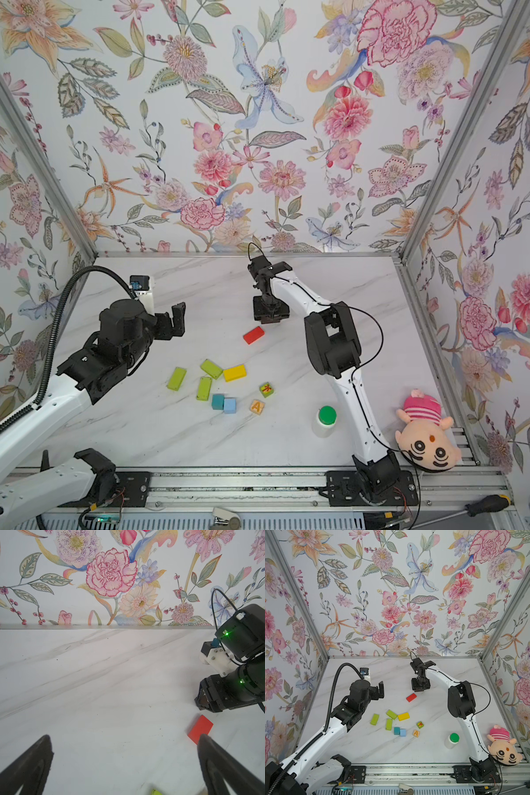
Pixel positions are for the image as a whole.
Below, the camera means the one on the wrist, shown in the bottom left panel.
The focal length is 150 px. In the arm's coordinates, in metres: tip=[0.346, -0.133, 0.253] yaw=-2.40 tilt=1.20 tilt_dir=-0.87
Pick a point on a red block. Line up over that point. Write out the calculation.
Red block: pixel (200, 728)
Spot straight below the gripper: (111, 782)
Gap right in the picture ≈ 0.197 m
Gap up in the picture ≈ 0.087 m
Picture right, in the arm's axes = (cos(yaw), sin(yaw)) = (cos(-2.40), sin(-2.40)) = (-0.737, -0.675)
Picture up, in the arm's axes = (-sin(yaw), cos(yaw)) = (0.675, -0.737)
Move = gap right × picture right + gap up × picture up = 0.197 × (-0.737, -0.675) + 0.087 × (0.675, -0.737) = (-0.086, -0.197) m
Goal = tip + move = (0.346, -0.133) + (-0.086, -0.197) = (0.260, -0.330) m
Length of the move = √((-0.086)² + (-0.197)²) = 0.215 m
Lined up before moving (within 0.02 m)? 0.215 ≥ 0.02, so no
